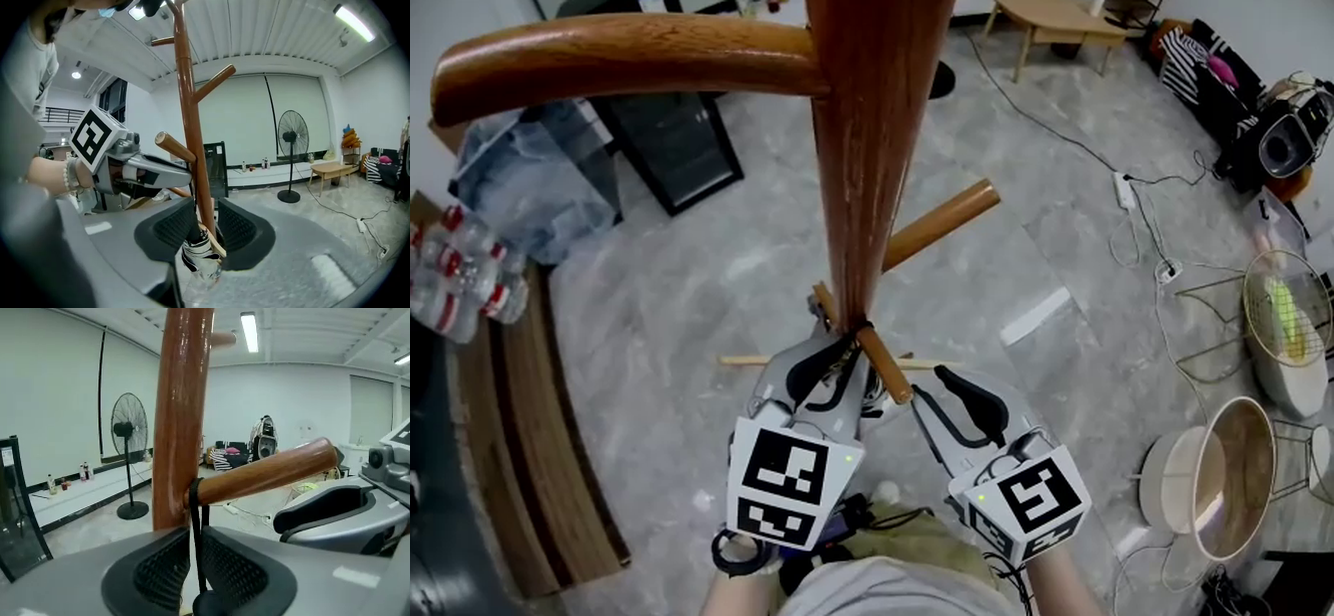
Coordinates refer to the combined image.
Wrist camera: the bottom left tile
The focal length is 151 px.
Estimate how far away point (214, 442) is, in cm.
390.2
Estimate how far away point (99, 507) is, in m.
1.734
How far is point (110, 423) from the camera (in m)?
2.000
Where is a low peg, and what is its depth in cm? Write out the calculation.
Pixel: (267, 471)
Edge pixels: (261, 459), (272, 490)
Size in the image = sqrt((272 - 261)**2 + (490 - 459)**2) = 33 px
Physical size ~ 2.1 cm
Depth = focal length * physical size / size in the image = 151 * 2.1 / 33 = 9.6 cm
